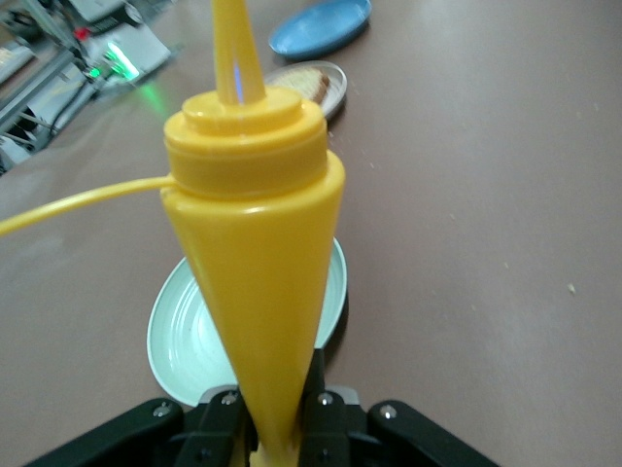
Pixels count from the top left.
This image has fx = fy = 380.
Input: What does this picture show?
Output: It shows a gripper holding a yellow squeeze bottle over a brownish table with a few plates and a piece of bread.
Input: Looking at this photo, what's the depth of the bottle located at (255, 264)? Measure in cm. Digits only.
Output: 8.2
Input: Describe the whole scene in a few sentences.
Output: A black gripper is at the bottom of the view, with a yellow squeeze bottle held upright in it above a brownish table. Behind the bottle are a pale green plate, a white plate with a piece of bread on it, and a blue plate. Some equipment with a glowing green light is at the upper left.
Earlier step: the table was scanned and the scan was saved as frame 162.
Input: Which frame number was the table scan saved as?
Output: Frame 162
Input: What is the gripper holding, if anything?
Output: A yellow squeeze bottle
